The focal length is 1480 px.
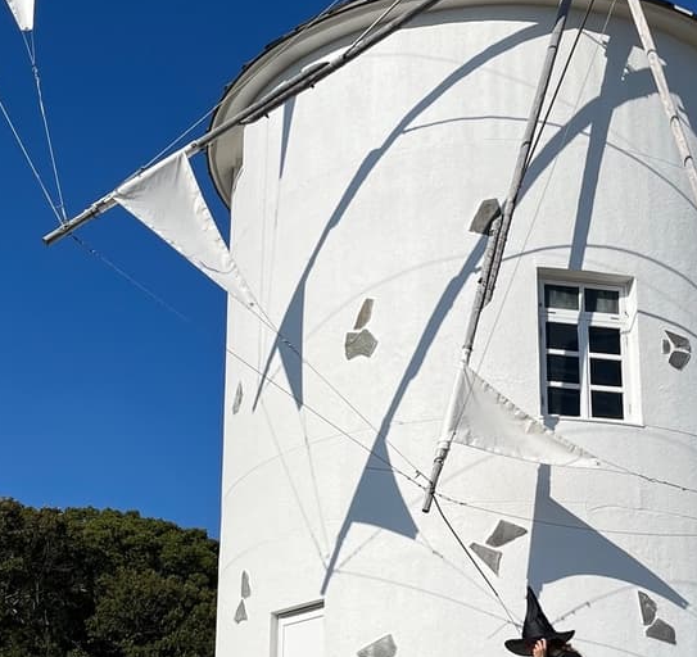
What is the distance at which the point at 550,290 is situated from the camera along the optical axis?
1402cm

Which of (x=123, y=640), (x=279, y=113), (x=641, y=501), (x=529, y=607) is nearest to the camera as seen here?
(x=529, y=607)

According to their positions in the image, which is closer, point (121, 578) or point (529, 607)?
point (529, 607)

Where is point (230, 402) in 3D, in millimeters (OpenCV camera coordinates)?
(-1266, 795, 16081)

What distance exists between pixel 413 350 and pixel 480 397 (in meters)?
1.51

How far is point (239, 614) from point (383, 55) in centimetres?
576

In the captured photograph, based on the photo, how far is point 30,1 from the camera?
43.5 ft

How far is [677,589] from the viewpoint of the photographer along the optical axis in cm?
1320

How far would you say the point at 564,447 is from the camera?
40.8 feet

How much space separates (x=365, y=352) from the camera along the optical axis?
1397 centimetres

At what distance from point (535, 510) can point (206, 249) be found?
378 cm

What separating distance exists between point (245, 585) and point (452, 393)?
3728 millimetres

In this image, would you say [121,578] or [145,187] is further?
[121,578]

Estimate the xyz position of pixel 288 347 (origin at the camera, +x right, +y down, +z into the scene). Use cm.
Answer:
(-60, 18, 1481)

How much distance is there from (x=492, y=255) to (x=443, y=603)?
3073 mm

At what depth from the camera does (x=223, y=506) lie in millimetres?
15715

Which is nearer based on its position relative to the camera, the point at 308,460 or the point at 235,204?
the point at 308,460

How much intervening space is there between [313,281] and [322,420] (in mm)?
1446

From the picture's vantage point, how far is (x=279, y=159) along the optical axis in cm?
1572

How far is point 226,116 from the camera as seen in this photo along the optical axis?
16.7m

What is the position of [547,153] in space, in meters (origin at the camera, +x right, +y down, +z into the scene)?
(1.91, -1.69, 14.09)

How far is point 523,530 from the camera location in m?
13.0

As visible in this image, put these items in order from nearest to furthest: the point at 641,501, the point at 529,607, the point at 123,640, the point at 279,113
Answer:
the point at 529,607 < the point at 641,501 < the point at 279,113 < the point at 123,640
